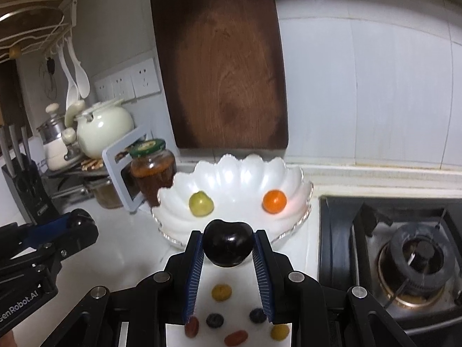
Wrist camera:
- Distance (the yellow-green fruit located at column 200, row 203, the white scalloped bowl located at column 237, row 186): 4.5 inches.
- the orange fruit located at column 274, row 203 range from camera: 14.9 inches.
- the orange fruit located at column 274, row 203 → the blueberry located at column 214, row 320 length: 8.9 inches.
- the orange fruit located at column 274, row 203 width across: 1.7 inches.
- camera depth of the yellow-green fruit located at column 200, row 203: 15.8 inches.
